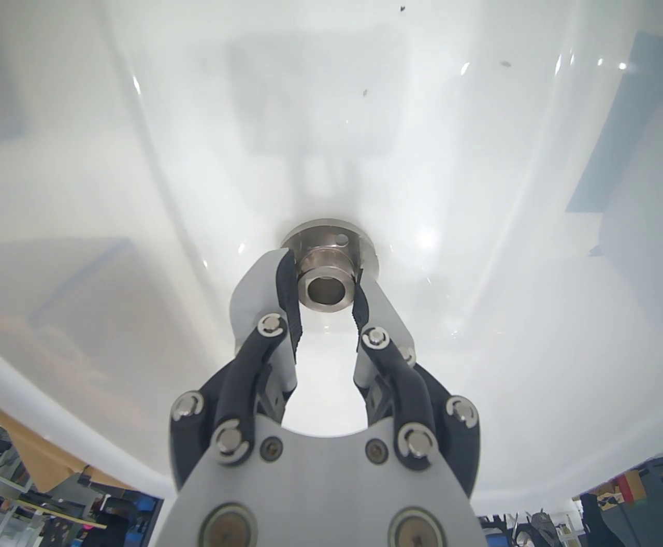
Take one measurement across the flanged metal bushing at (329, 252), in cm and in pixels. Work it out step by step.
Physical span ≈ 4.7 cm
Opposite edges: (319, 219), (347, 305)
Span in pixels = √((347 - 319)² + (305 - 219)²) = 90 px
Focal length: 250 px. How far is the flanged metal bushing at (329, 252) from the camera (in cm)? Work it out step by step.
Depth = focal length · physical span / span in pixels = 250 · 4.7 / 90 = 13.1 cm
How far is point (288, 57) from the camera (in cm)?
9.0
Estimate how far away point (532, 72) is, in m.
0.09
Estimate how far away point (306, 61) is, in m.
0.09
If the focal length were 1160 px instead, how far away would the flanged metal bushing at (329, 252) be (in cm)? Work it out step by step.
Depth = focal length · physical span / span in pixels = 1160 · 4.7 / 90 = 60.6 cm
